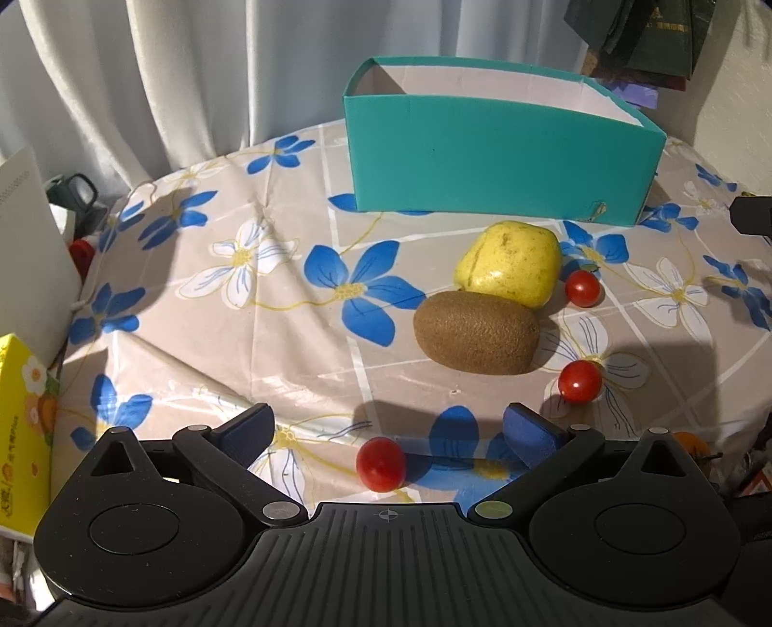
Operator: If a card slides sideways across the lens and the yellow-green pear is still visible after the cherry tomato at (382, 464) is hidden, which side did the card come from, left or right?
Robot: left
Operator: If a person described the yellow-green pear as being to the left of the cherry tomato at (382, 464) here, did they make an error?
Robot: yes
